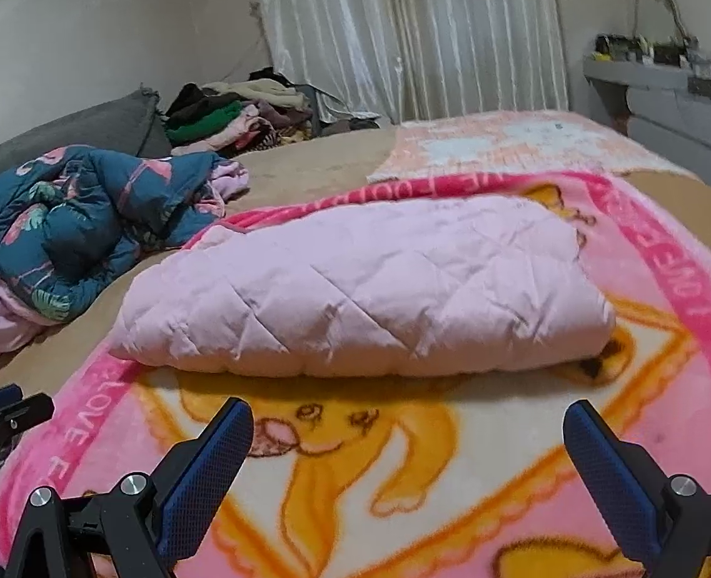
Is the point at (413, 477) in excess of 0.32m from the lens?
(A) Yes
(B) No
(B)

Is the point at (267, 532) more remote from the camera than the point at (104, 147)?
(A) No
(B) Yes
(A)

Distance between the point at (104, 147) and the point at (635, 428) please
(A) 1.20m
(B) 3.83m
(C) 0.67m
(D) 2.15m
(D)

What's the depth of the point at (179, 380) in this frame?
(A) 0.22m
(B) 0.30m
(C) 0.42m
(C)

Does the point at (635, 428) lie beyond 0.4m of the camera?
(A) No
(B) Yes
(A)

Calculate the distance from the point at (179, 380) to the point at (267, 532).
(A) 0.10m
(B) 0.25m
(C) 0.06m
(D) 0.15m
(B)

